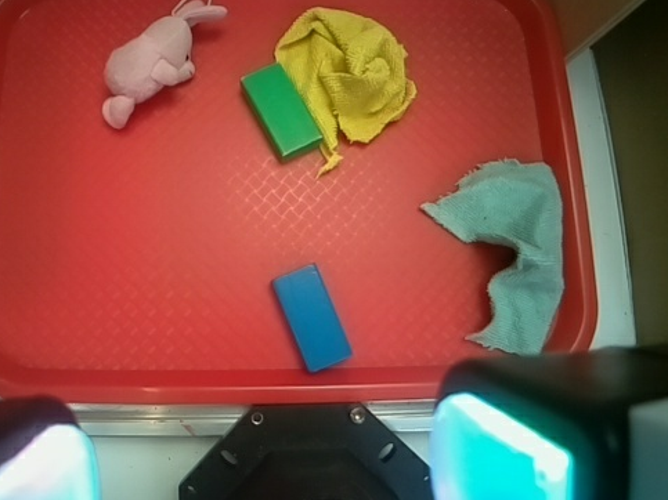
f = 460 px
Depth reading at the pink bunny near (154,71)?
The distance from the camera to the pink bunny near (154,71) is 0.262 metres.

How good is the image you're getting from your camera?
Mostly clear, with blurry, overexposed fingertips

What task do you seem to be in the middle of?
Probably picking up or sorting objects

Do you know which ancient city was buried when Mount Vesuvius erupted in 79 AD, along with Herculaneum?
Pompeii was buried by that eruption along with Herculaneum.

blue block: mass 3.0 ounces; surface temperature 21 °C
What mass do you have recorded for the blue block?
The blue block's recorded mass is 3.0 ounces.

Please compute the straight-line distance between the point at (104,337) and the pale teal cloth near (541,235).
Between the point at (104,337) and the pale teal cloth near (541,235), the distance is 0.276 metres.

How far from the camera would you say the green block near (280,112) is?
In this image, the depth of the green block near (280,112) is roughly 0.285 metres.

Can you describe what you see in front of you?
I'm looking down at a red tray holding a pink plush rabbit, a green block, a blue block, a crumpled yellow cloth and a teal cloth. Dark gripper parts show along the bottom edge, with a bright cyan glow on the fingertips.

